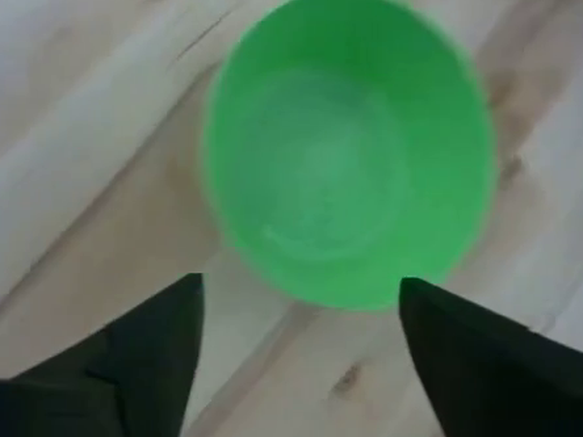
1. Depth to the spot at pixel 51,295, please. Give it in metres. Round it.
~0.16 meters
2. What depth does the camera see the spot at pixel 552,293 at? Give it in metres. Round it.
~0.25 meters
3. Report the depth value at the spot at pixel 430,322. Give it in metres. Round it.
~0.09 meters
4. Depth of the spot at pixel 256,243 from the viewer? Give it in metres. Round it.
~0.18 meters
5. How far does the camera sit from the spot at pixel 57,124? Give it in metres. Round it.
~0.16 meters
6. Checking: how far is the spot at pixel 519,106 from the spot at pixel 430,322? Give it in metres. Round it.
~0.20 meters
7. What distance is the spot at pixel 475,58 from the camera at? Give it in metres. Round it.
~0.23 meters
